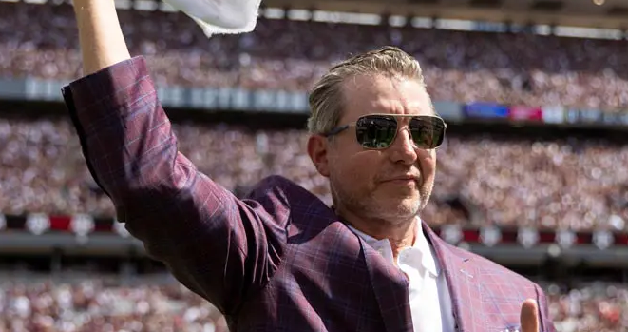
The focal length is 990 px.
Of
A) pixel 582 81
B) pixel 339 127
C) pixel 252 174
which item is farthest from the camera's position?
pixel 582 81

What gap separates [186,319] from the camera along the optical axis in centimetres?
2150

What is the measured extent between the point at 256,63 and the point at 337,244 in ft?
116

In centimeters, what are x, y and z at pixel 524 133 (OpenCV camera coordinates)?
(822, -126, 3835)

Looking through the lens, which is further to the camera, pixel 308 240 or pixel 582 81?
pixel 582 81

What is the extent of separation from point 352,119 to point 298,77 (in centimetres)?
3476

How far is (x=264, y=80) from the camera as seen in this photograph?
36195 millimetres

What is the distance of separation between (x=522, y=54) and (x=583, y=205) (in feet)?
36.1

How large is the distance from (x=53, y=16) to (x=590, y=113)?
2095cm

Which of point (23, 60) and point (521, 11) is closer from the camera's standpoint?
point (23, 60)

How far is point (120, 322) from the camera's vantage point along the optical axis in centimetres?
2132

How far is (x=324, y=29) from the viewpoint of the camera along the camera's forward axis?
40671 millimetres

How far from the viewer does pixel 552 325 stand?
233 centimetres

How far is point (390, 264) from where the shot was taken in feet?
6.57

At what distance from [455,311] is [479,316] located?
70 mm

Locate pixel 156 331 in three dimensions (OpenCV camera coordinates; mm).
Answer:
(-3280, 3442, 20702)

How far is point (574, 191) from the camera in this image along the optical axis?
3268cm

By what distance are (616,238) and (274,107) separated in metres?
12.7

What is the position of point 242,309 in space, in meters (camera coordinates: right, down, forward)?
(-0.14, 0.29, 2.00)

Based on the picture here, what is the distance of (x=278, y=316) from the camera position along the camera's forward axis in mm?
1943

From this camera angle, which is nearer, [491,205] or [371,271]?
[371,271]

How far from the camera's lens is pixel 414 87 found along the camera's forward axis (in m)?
2.19

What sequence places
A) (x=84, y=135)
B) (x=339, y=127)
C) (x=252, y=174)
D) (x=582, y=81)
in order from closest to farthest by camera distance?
(x=84, y=135) → (x=339, y=127) → (x=252, y=174) → (x=582, y=81)
